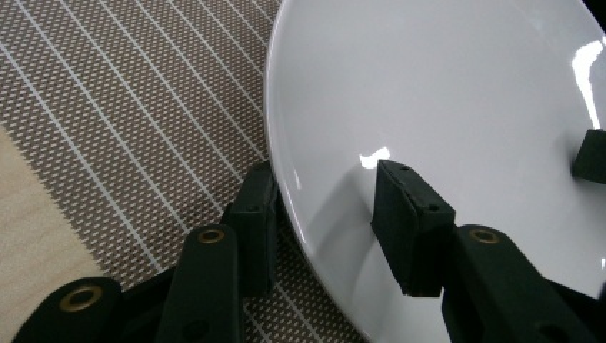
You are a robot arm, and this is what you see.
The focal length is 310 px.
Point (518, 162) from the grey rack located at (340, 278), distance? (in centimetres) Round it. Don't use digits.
not visible
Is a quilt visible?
no
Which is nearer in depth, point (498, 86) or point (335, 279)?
point (335, 279)
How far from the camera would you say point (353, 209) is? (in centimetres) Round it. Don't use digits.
ten centimetres
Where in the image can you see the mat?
(129, 107)
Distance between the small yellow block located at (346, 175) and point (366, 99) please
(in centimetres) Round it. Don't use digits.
not in frame
